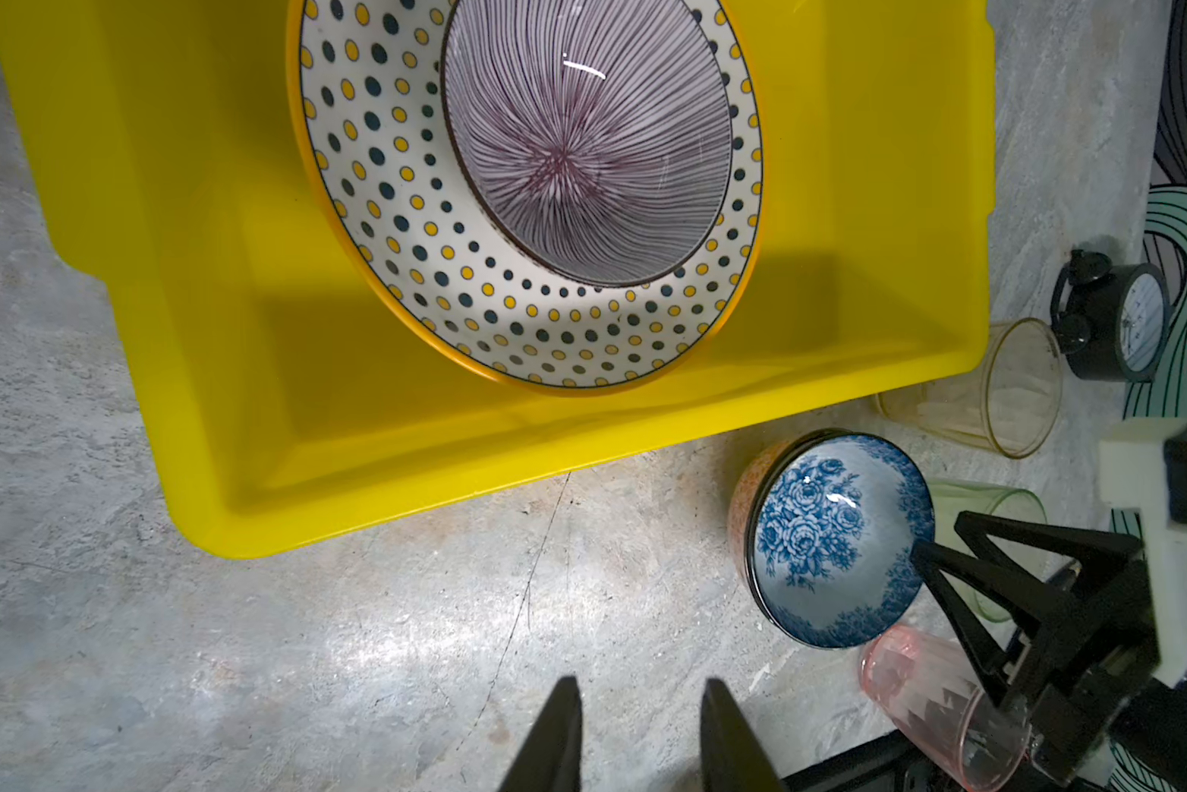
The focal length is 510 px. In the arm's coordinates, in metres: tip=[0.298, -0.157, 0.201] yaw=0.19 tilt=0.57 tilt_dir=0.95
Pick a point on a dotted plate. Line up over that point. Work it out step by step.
Dotted plate: at (410, 241)
Where the gripper would land: (477, 483)
Offset right in the picture ≈ -0.030 m
Offset up in the picture ≈ 0.104 m
Picture right, in the arm's axes = (cos(yaw), sin(yaw)) = (cos(0.19), sin(0.19)) = (0.982, 0.189)
Picture up, in the arm's axes = (-sin(yaw), cos(yaw)) = (-0.189, 0.982)
Move = offset right * picture right + offset up * picture up = -0.030 * (0.982, 0.189) + 0.104 * (-0.189, 0.982) = (-0.049, 0.096) m
New position = tip + move = (0.298, -0.157) + (-0.049, 0.096) = (0.249, -0.061) m
Length of the move = sqrt((-0.049)^2 + 0.096^2) = 0.108 m
Lined up before the move (within 0.02 m)? 0.108 >= 0.02, so no
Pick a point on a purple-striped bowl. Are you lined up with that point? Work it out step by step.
Purple-striped bowl: at (582, 121)
Where the gripper would land: (477, 483)
Offset right in the picture ≈ 0.041 m
Offset up in the picture ≈ 0.157 m
Picture right, in the arm's axes = (cos(yaw), sin(yaw)) = (cos(0.19), sin(0.19)) = (0.982, 0.189)
Picture up, in the arm's axes = (-sin(yaw), cos(yaw)) = (-0.189, 0.982)
Move = offset right * picture right + offset up * picture up = 0.041 * (0.982, 0.189) + 0.157 * (-0.189, 0.982) = (0.011, 0.162) m
New position = tip + move = (0.298, -0.157) + (0.011, 0.162) = (0.309, 0.005) m
Length of the move = sqrt(0.011^2 + 0.162^2) = 0.162 m
Lined up (within 0.02 m)? 0.162 >= 0.02, so no
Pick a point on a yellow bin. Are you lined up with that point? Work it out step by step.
Yellow bin: at (908, 178)
Where the gripper would land: (477, 483)
Offset right in the picture ≈ 0.238 m
Offset up in the picture ≈ 0.158 m
Picture right, in the arm's axes = (cos(yaw), sin(yaw)) = (cos(0.19), sin(0.19)) = (0.982, 0.189)
Picture up, in the arm's axes = (-sin(yaw), cos(yaw)) = (-0.189, 0.982)
Move = offset right * picture right + offset up * picture up = 0.238 * (0.982, 0.189) + 0.158 * (-0.189, 0.982) = (0.204, 0.200) m
New position = tip + move = (0.298, -0.157) + (0.204, 0.200) = (0.502, 0.043) m
Length of the move = sqrt(0.204^2 + 0.200^2) = 0.286 m
Lined up (within 0.02 m)? 0.286 >= 0.02, so no
